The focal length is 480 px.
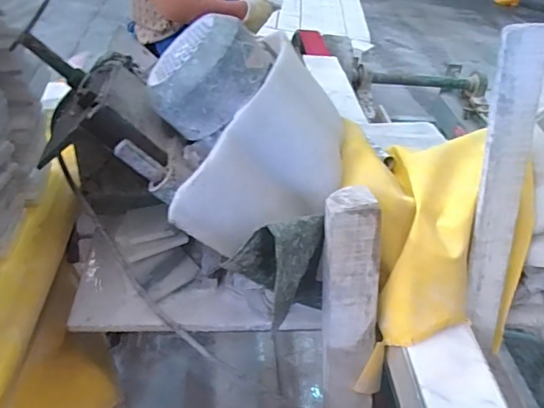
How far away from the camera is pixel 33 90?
724mm

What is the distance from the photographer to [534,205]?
0.696 meters

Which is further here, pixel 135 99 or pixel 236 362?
pixel 236 362

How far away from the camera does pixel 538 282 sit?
752 mm

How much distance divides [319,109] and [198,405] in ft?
3.373

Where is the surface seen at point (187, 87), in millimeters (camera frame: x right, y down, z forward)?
(-98, -134, 558)

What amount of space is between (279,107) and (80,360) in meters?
0.524

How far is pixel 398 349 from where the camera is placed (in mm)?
688

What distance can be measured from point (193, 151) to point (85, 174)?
1.075 ft

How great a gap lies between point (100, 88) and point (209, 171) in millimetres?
187

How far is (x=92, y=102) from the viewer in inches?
24.10

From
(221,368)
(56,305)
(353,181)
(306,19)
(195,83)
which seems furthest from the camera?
(306,19)

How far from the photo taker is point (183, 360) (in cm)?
146.4

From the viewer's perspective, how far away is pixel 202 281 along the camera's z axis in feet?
2.569

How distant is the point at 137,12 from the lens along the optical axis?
1432 mm

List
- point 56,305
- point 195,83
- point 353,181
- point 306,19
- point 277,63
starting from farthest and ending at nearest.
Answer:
point 306,19, point 56,305, point 353,181, point 277,63, point 195,83

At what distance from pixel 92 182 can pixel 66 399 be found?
0.371 m

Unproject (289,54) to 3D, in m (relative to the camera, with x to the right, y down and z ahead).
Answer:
(0.024, -0.199, 0.643)

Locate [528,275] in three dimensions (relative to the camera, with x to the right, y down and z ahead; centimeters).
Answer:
(40.1, 11.2, 75.8)

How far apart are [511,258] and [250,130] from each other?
43.4cm

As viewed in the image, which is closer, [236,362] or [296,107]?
[296,107]

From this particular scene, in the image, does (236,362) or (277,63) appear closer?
(277,63)

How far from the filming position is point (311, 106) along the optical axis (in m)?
0.617
